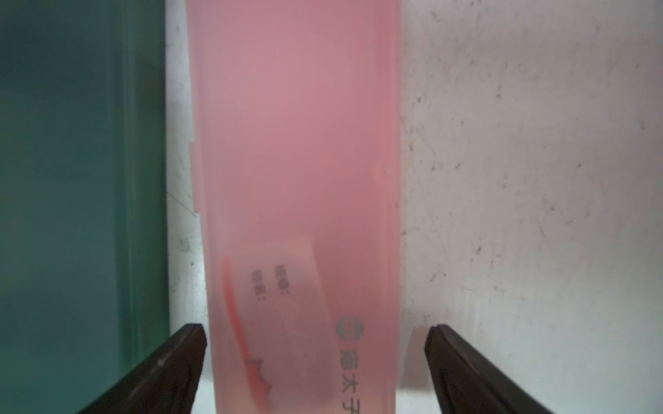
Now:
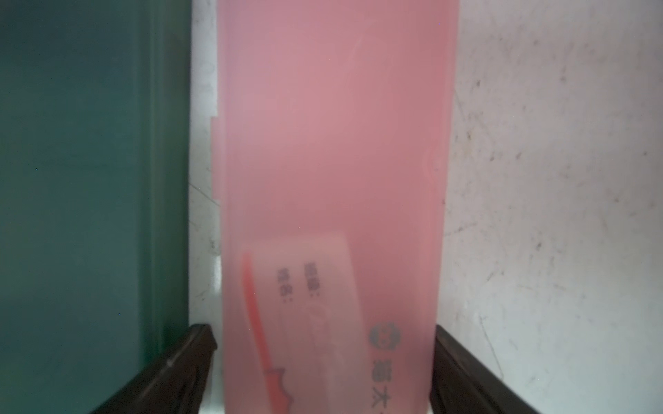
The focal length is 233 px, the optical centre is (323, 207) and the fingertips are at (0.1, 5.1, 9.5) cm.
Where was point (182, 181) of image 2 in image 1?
[159, 190]
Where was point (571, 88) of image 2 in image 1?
[507, 104]
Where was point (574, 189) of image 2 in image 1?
[511, 198]
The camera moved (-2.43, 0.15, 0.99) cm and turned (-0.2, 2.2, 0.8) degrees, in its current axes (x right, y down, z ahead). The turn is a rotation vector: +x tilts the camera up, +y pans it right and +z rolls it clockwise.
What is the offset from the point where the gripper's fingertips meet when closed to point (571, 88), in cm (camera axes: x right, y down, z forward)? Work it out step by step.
Match in image 1: (507, 104)
Lens distortion: small
With the camera's turn undone = (507, 104) rotated by (0.2, -2.2, -0.8) degrees = (492, 104)
Shift in x = 492 - 571 = -79 px
Pixels from centre = 492 - 323 = 169 px
Depth = (focal length * move right - pixels from centre * move ahead) / shift = (233 * (-2.43) - 169 * 0.99) / (-79) = (-566.19 - 167.31) / (-79) = -733.5 / (-79) = 9.3 cm
Right of the camera ≈ 9.9 cm
Down from the camera ≈ -4.4 cm
From the fingertips = (right, down, depth) - fingertips = (9.9, -4.4, 9.3) - (0.1, 5.1, 9.5) = (9.8, -9.5, -0.2) cm
Between the fingers? no
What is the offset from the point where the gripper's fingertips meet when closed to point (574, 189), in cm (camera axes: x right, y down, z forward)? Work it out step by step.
Match in image 1: (511, 198)
Lens distortion: small
With the camera's turn undone = (511, 198) rotated by (0.2, -2.2, -0.8) degrees = (497, 195)
Shift in x = 497 - 574 = -77 px
Pixels from centre = 497 - 323 = 174 px
Depth = (focal length * move right - pixels from centre * move ahead) / shift = (233 * (-2.43) - 174 * 0.99) / (-77) = (-566.19 - 172.26) / (-77) = -738.45 / (-77) = 9.6 cm
Right of the camera = (x - centre x) * depth / focal length = (574 - 323) * 9.6 / 233 = 10.3 cm
Down from the camera = (y - centre y) * depth / focal length = (189 - 207) * 9.6 / 233 = -0.7 cm
From the fingertips = (right, down, depth) - fingertips = (10.3, -0.7, 9.6) - (0.1, 5.1, 9.5) = (10.2, -5.8, 0.1) cm
Between the fingers? no
